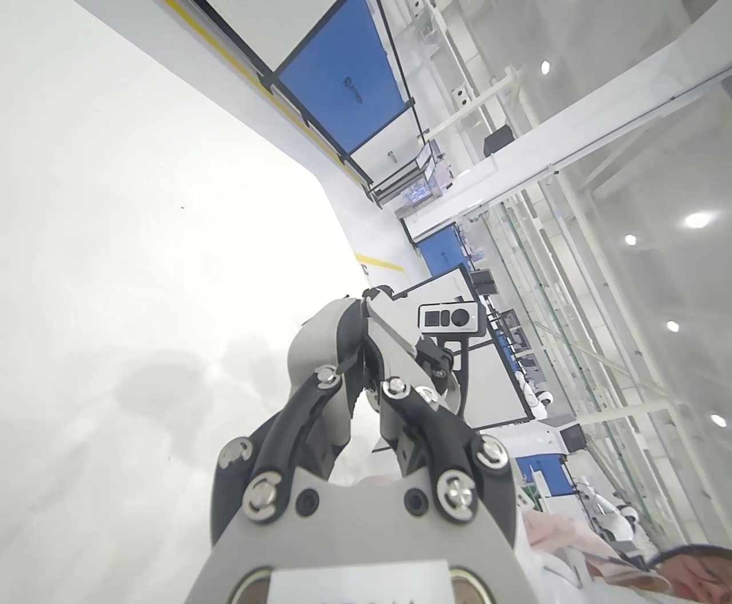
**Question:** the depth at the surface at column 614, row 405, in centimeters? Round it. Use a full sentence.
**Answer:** The surface at column 614, row 405 appears at a camera distance of 363cm.

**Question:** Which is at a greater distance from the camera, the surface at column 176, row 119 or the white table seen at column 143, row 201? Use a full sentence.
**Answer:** Of the surface at column 176, row 119 and the white table seen at column 143, row 201, the more remote from the camera is the surface at column 176, row 119.

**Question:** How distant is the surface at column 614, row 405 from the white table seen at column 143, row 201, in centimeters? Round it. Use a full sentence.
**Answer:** The distance of the white table seen at column 143, row 201 from the surface at column 614, row 405 is about 537cm.

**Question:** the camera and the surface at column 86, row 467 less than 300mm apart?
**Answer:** yes

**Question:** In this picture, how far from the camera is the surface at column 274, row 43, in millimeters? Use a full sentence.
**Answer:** The surface at column 274, row 43 is at a depth of 1312mm.

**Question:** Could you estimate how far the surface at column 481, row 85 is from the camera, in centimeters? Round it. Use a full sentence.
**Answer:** The camera is separated from the surface at column 481, row 85 by 335cm.

